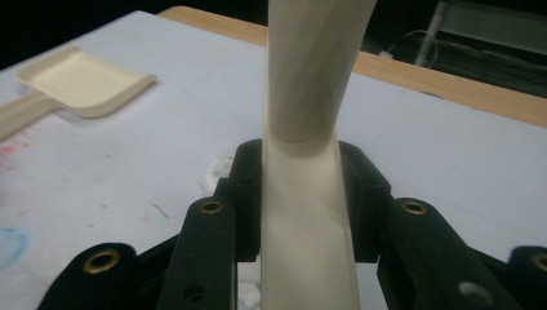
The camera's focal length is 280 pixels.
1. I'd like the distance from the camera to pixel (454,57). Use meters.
1.573 m
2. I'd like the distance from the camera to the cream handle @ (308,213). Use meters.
0.083 m
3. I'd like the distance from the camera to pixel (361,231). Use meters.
0.080 m
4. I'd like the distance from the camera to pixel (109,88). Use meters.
0.371 m
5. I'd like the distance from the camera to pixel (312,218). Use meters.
0.082 m
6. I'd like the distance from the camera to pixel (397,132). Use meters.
0.300 m
